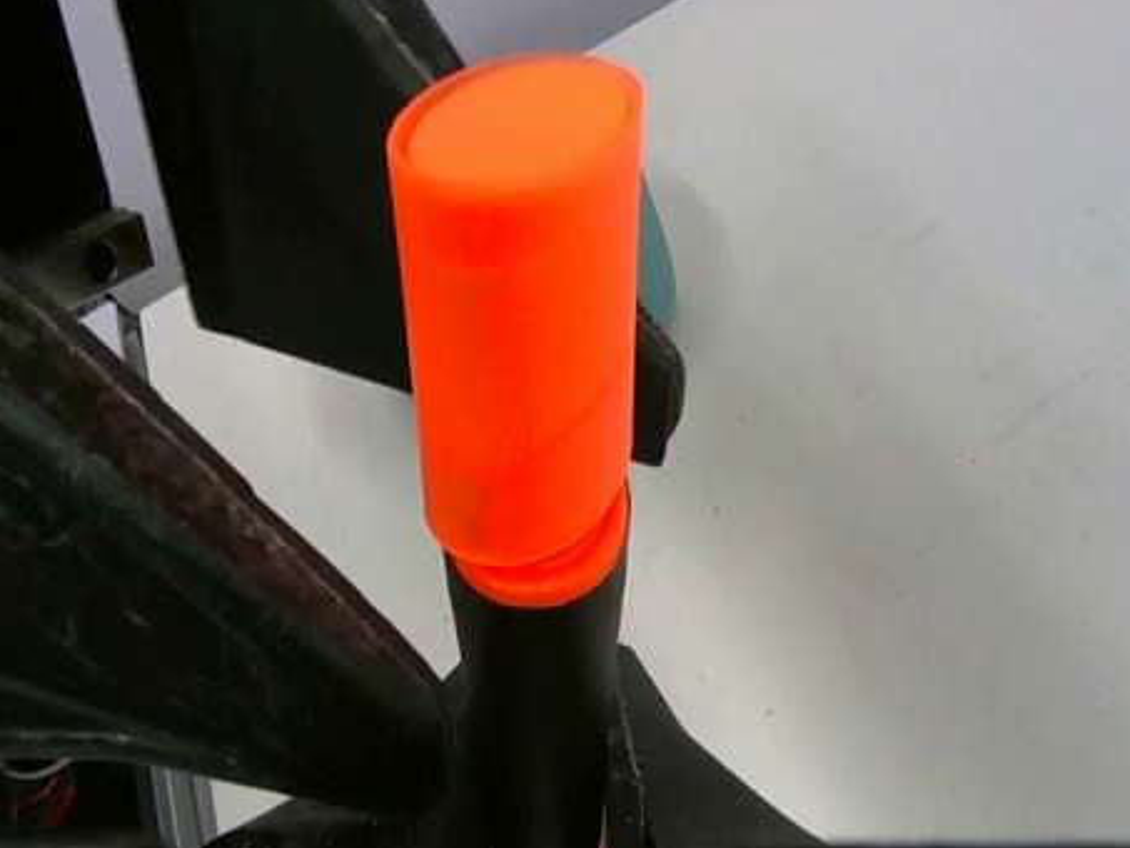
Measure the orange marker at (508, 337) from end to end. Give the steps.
Actual size ≈ 4.1 cm
Opposite edges: (500, 601), (517, 58)
Size in pixels = √((517 − 500)² + (601 − 58)²) = 543 px
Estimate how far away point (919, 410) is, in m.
0.420
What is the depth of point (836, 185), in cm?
49.1
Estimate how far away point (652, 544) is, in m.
0.433
